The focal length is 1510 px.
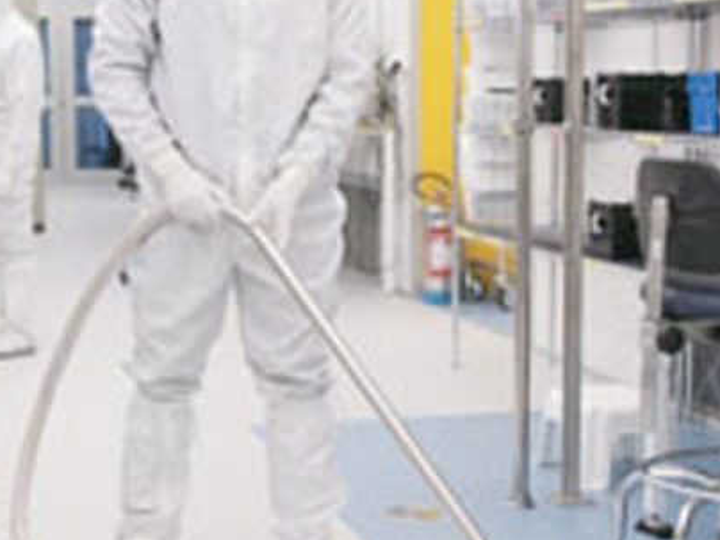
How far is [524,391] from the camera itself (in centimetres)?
370

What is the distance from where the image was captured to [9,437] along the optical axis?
4391mm

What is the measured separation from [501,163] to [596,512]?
8.10 ft

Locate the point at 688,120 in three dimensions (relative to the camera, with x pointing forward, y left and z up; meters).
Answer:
(4.44, -0.95, 0.43)

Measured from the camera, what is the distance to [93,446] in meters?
4.32

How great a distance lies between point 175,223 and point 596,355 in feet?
8.79

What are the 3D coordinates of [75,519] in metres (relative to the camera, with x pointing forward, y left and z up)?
(3.57, 0.68, -0.60)

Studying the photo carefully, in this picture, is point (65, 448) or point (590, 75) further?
point (590, 75)

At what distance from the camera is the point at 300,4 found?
287 centimetres

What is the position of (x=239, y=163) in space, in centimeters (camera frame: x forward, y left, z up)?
(284, 23, 20)

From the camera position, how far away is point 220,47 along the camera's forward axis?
284cm

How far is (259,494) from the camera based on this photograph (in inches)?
151

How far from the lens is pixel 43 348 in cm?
592

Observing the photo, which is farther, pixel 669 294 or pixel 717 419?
pixel 717 419

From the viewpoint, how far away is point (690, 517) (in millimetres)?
3132

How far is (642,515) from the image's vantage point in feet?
12.1

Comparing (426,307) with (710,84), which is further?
(426,307)

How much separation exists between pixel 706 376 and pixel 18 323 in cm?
264

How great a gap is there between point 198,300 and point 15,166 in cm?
291

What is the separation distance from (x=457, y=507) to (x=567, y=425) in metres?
2.09

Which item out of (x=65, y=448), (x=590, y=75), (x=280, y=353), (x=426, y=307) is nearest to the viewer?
(x=280, y=353)

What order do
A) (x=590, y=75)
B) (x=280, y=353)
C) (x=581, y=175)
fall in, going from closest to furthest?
(x=280, y=353) → (x=581, y=175) → (x=590, y=75)

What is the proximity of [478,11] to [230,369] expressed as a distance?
1.69 meters
